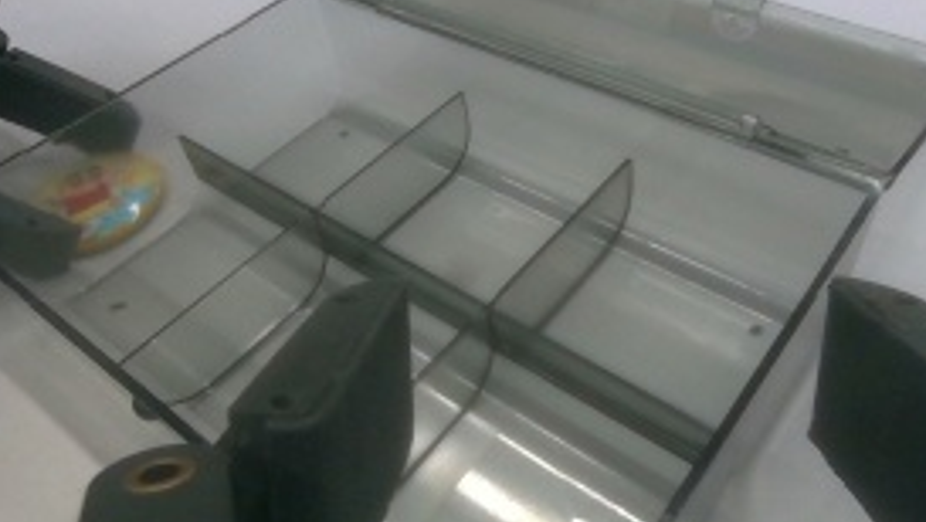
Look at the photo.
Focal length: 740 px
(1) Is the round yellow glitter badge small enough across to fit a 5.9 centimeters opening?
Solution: yes
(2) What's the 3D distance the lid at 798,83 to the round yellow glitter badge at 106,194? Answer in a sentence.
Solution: A straight line from the lid at 798,83 to the round yellow glitter badge at 106,194 would be 22 centimeters long.
